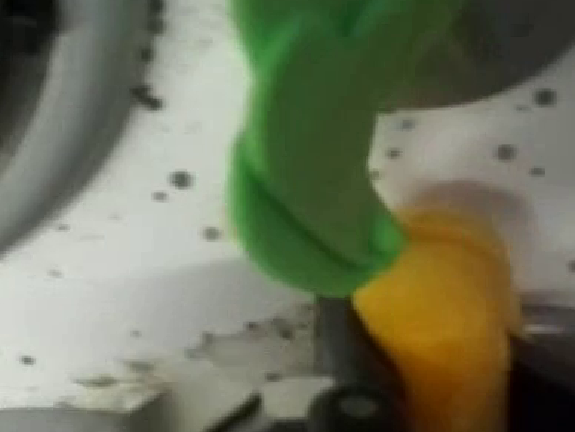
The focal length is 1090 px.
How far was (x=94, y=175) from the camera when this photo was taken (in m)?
0.180

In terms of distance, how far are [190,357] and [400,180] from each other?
0.179 ft

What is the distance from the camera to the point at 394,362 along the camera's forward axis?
143 mm

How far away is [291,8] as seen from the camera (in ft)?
0.397

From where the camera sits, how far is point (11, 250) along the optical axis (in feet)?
0.617

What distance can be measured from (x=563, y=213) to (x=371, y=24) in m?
0.067

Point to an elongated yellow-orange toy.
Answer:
[454, 358]

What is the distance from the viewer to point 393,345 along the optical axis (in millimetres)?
143

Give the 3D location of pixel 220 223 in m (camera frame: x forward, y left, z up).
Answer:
(0.184, 0.012, -0.001)

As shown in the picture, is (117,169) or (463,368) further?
(117,169)

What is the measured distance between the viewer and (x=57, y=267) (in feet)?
0.626

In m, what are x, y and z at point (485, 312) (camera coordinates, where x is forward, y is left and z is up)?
(0.145, -0.026, -0.013)

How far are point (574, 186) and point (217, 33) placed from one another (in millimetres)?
62

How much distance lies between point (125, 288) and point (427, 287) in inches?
2.66

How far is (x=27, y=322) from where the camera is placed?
19.8 centimetres

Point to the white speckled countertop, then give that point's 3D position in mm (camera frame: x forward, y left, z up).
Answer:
(49,345), at (201, 45, -24)

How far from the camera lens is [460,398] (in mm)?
142
